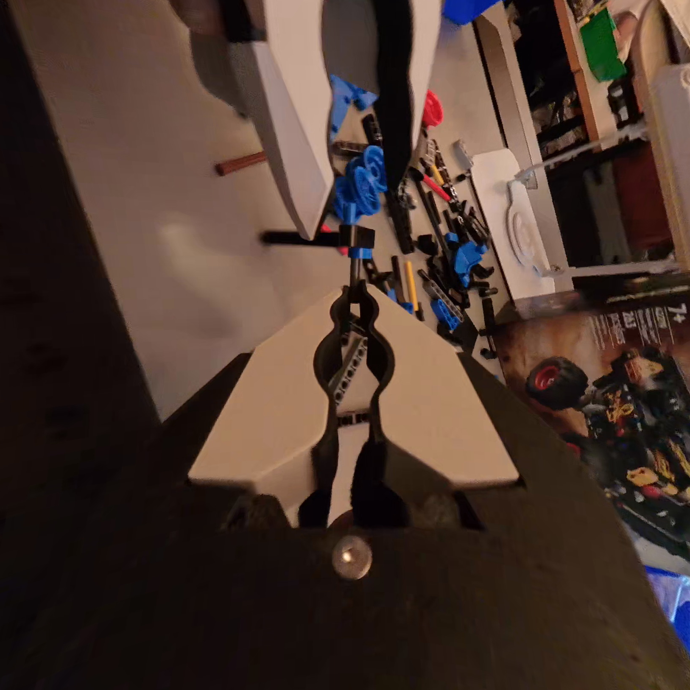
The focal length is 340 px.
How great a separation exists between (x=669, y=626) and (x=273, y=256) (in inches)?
7.29

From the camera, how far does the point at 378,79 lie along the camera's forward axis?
13.0cm

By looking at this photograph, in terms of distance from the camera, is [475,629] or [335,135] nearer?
[475,629]

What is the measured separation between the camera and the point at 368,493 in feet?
0.681

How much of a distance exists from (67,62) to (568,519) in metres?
0.219

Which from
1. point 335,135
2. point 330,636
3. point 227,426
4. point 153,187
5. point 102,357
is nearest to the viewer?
point 330,636

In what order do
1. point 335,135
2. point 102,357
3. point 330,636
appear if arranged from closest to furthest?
point 330,636, point 102,357, point 335,135

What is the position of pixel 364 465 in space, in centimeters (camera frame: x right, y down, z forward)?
(1.3, 7.1, 21.3)

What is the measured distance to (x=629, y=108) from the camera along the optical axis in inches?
96.74

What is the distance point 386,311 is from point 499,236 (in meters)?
0.351

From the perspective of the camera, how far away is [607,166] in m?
1.130

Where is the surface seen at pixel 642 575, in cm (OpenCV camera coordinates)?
(4.5, 3.4, 5.3)

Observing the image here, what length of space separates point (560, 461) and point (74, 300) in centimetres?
14.6

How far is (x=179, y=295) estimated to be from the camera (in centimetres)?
15.4

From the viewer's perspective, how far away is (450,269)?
11.62 inches

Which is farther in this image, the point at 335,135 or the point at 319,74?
the point at 335,135

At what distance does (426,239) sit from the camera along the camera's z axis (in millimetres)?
271

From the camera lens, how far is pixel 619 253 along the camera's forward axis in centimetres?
117.0

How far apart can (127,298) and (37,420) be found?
0.054 m

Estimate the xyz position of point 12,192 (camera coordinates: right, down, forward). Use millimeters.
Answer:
(-103, -48, 107)

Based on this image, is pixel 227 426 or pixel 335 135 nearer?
pixel 227 426

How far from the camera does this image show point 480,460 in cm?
6.8

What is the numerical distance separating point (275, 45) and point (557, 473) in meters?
0.117
